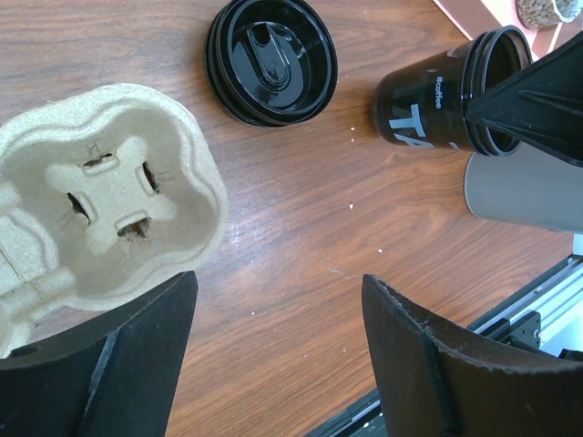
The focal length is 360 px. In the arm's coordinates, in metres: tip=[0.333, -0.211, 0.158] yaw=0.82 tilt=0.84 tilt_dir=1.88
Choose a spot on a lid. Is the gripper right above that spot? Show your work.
Lid: pixel (270, 55)
Where the gripper would land: (222, 248)
Offset right in the image ≈ 0.049 m
Offset up in the image ≈ 0.126 m
Image right, in the arm's axes = (cos(yaw), sin(yaw)) = (cos(0.82), sin(0.82)) = (0.682, 0.731)
Image up, in the arm's axes = (-sin(yaw), cos(yaw)) = (-0.731, 0.682)
Move = offset right * image right + offset up * image up = 0.049 * (0.682, 0.731) + 0.126 * (-0.731, 0.682) = (-0.059, 0.122) m
Target = tip + move = (0.333, -0.211) + (-0.059, 0.122) = (0.274, -0.089) m
Distance to move = sqrt((-0.059)^2 + 0.122^2) = 0.136 m
Lined up (within 0.02 m)? 0.136 >= 0.02, so no
